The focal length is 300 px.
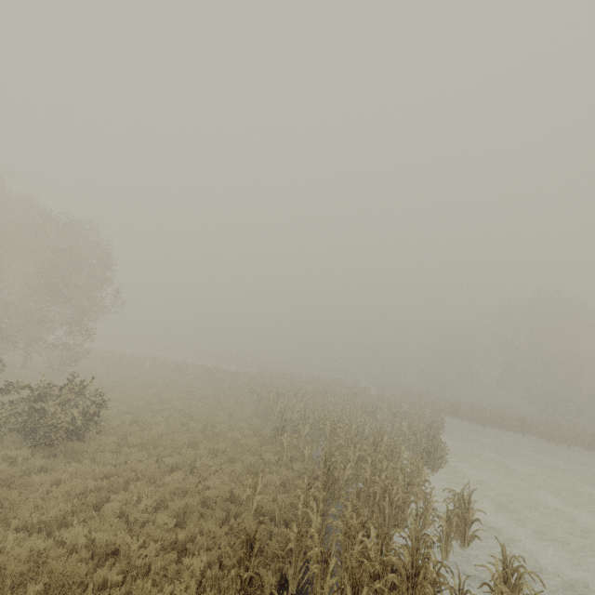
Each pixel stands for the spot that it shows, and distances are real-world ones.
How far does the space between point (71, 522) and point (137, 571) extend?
237cm

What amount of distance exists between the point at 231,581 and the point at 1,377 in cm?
2236

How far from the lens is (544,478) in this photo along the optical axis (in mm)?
17391

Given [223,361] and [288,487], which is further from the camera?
[223,361]

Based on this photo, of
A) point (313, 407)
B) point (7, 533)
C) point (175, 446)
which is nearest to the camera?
point (7, 533)

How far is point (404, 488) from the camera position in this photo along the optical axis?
910 cm

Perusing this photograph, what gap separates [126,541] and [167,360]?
33.3m

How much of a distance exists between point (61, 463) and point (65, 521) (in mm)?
3128

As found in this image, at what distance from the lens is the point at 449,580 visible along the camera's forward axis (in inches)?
290

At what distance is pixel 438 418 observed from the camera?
2562cm

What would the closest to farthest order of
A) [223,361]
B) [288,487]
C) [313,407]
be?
[288,487] → [313,407] → [223,361]

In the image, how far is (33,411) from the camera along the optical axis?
10.6m

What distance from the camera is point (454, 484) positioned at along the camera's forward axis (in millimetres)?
14102

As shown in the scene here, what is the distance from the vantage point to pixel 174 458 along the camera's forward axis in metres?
10.6

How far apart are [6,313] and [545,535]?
3069 cm

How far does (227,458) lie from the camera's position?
11414 mm

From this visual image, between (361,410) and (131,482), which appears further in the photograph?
(361,410)

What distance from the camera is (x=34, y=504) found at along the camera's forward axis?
718cm

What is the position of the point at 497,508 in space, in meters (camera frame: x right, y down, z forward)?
(8.31, 8.74, 12.34)

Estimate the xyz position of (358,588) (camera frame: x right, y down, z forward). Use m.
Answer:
(0.94, 4.49, 4.60)

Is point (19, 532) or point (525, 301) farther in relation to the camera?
point (525, 301)
